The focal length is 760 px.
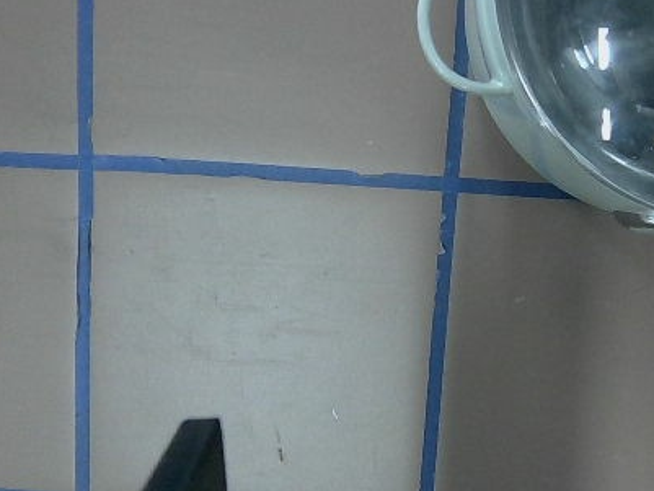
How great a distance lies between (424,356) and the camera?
0.509 metres

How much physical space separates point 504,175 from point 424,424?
17.7cm

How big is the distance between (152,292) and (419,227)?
0.184m

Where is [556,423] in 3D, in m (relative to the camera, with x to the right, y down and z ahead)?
(0.156, 0.121, 0.505)

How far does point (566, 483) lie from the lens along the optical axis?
0.510 m

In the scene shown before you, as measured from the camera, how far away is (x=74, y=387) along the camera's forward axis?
536mm

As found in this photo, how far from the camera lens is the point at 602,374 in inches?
19.59

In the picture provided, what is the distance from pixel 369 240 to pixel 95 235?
18.1 centimetres

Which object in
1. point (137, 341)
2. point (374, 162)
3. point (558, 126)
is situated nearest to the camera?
point (558, 126)

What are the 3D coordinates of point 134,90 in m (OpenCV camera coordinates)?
(-0.123, -0.099, 0.504)

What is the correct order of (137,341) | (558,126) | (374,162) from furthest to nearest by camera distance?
(137,341), (374,162), (558,126)

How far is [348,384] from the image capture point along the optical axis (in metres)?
0.517

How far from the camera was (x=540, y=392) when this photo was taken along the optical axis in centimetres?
50.3

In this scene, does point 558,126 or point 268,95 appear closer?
point 558,126

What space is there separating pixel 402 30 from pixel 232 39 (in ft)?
0.354

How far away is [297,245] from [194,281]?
0.073m

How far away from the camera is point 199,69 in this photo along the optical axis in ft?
1.635

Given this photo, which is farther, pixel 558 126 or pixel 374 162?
pixel 374 162

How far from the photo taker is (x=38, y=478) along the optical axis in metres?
0.548

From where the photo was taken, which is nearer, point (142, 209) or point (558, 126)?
point (558, 126)

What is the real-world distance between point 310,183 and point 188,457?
38.0cm

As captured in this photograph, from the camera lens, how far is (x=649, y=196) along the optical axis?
34.8 centimetres

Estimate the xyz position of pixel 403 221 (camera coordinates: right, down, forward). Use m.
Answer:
(0.050, -0.016, 0.498)
